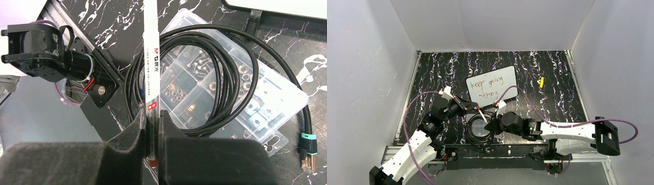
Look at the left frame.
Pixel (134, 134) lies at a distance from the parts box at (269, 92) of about 18.7 cm.
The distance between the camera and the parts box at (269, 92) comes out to 20.3 cm.
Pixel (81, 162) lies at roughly 3.1 cm from the camera.
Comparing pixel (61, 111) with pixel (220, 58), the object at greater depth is pixel (61, 111).
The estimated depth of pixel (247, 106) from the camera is 22.3 cm.
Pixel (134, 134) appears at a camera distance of 8.8 cm.
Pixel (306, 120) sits 18.9 cm from the camera.
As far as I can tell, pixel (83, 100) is 38.7 cm from the camera.
